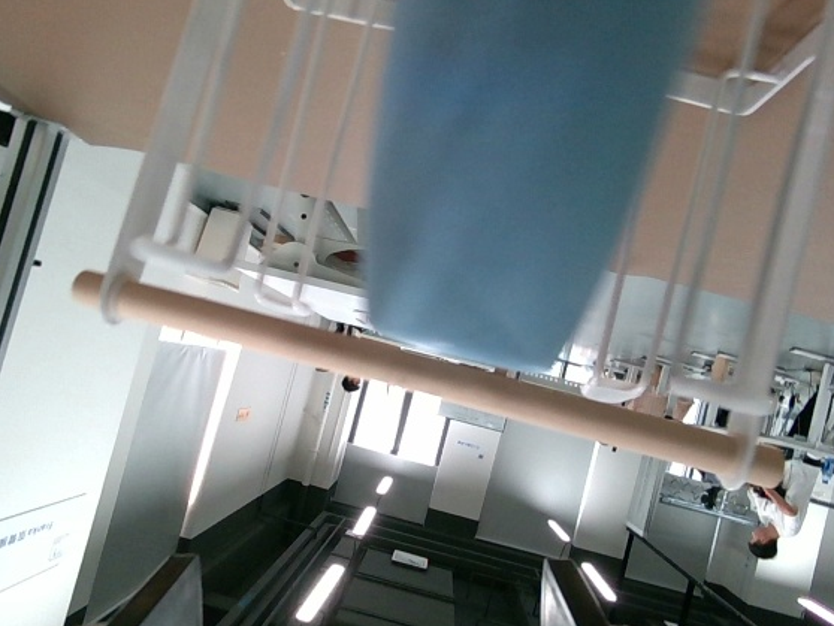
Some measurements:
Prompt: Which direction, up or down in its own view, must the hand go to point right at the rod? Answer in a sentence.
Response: To face the rod head-on, the arm should shift in its camera frame up.

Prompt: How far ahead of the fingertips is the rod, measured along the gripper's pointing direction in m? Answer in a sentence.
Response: Depth-wise, along the approach, the rod lies in front of the fingers by 0.027 metres.

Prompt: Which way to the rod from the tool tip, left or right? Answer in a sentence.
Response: From the hand's current position, the rod is to the right.

